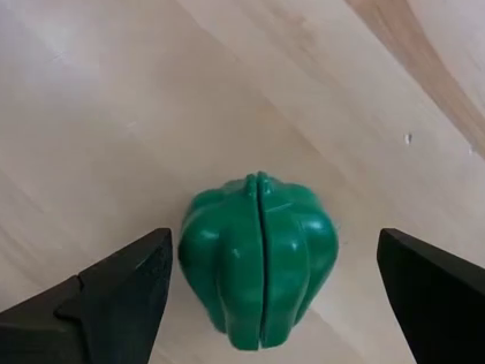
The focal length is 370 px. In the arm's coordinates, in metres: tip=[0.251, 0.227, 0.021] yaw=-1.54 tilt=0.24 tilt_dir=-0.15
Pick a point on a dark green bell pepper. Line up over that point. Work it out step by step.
Dark green bell pepper: at (260, 258)
Spot straight below the gripper: (283, 247)
Offset right in the image ≈ -0.007 m
Offset up in the image ≈ -0.001 m
Image right, in the arm's axes = (cos(yaw), sin(yaw)) = (cos(-1.54), sin(-1.54)) = (0.031, -1.000)
Image up, in the arm's axes = (-sin(yaw), cos(yaw)) = (1.000, 0.031)
Move = offset right * image right + offset up * image up = -0.007 * (0.031, -1.000) + (-0.001) * (1.000, 0.031) = (-0.001, 0.007) m
New position = tip + move = (0.251, 0.227) + (-0.001, 0.007) = (0.250, 0.234) m
Length of the move = sqrt((-0.001)^2 + 0.007^2) = 0.007 m
Already lined up (within 0.02 m)? 0.007 < 0.02, so yes
